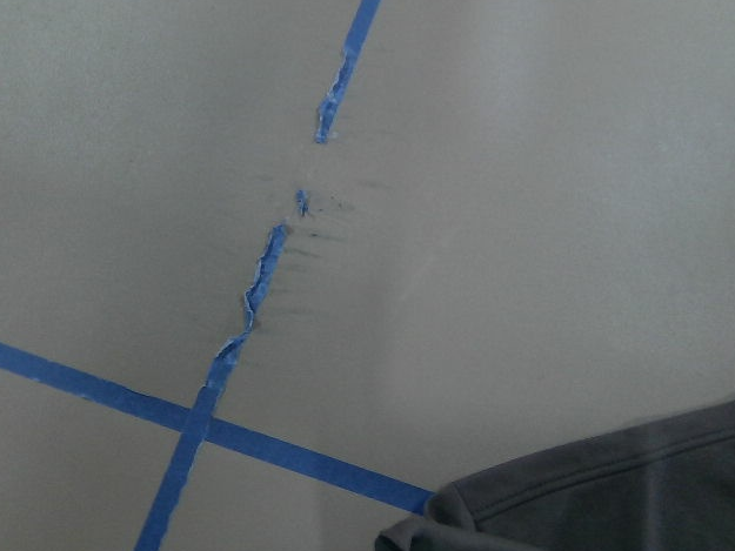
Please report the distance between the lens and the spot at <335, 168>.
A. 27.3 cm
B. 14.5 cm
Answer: A.
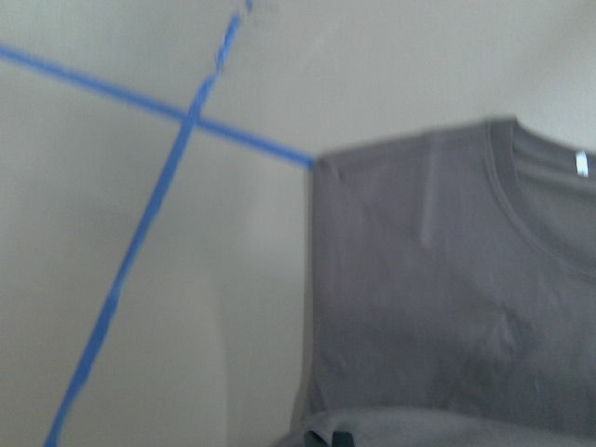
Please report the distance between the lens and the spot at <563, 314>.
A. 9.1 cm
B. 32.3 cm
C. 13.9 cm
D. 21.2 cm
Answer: B.
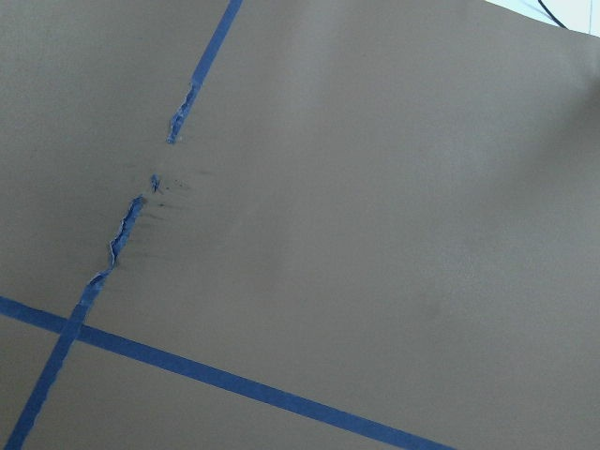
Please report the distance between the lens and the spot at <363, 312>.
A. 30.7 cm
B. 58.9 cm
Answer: A.
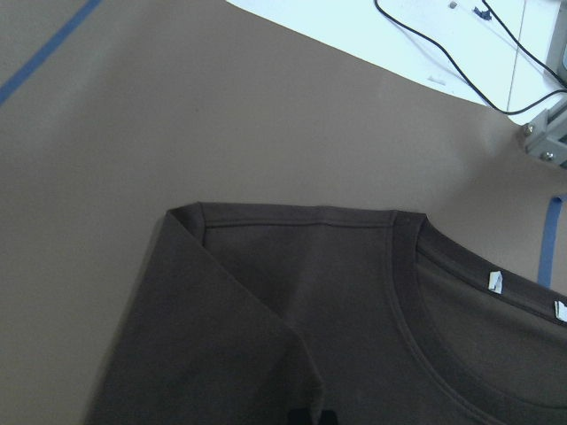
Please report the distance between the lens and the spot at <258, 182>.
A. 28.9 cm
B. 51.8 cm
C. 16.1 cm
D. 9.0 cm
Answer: A.
